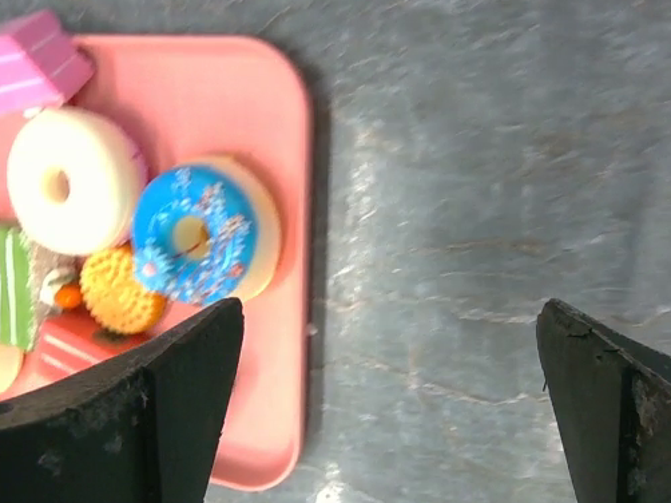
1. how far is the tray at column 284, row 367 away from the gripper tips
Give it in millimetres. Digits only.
129
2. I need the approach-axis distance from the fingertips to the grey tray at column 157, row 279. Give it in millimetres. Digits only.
can't see any grey tray
